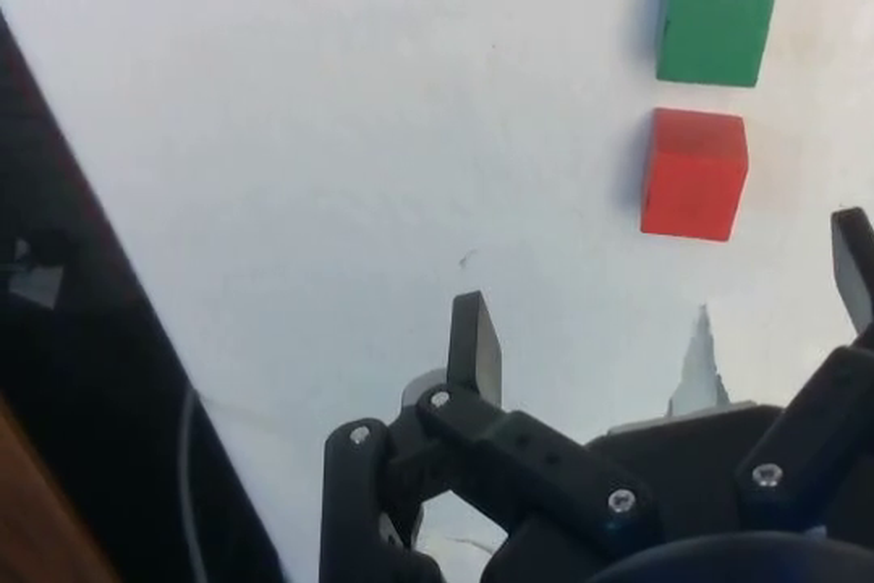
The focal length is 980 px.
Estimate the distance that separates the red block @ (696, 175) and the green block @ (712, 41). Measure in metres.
0.070 m
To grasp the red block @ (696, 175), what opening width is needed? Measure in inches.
2.0 in
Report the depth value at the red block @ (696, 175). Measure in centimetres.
50.8 cm
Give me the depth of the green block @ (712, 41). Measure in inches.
18.1 in
